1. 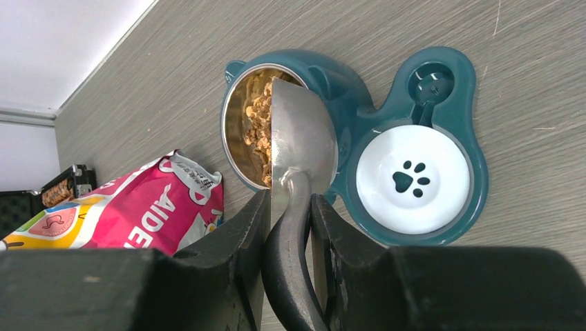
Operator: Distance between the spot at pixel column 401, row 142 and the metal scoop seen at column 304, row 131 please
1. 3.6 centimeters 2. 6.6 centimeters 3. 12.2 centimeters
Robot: 3
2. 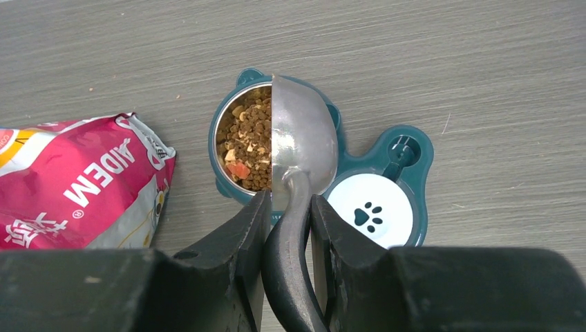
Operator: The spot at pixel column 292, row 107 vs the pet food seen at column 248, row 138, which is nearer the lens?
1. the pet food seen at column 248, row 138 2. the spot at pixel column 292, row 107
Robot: 2
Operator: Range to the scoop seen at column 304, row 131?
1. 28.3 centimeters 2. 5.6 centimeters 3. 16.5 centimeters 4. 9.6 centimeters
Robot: 3
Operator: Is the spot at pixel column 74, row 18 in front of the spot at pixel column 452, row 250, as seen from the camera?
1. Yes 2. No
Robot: 2
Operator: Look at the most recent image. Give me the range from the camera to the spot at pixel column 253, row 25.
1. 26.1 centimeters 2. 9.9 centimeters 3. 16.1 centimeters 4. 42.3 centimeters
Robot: 4
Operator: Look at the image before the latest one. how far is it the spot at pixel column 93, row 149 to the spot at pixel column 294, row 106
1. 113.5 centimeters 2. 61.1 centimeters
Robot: 2
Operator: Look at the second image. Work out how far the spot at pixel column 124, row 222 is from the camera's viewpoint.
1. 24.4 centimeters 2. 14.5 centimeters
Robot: 1
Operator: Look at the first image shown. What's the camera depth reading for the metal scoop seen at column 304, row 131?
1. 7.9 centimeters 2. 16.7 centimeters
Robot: 2
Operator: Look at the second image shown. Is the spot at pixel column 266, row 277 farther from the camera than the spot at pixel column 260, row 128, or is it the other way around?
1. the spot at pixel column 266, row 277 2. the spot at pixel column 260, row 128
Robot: 2
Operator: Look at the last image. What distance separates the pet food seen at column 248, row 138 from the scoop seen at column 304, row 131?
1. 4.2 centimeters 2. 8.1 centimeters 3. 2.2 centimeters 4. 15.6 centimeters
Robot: 4
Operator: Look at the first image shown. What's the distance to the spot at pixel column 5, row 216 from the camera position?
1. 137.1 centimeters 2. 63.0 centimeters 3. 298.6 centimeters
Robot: 2
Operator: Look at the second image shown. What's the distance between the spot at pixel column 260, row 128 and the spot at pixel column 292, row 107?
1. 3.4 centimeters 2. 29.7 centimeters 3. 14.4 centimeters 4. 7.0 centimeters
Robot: 3
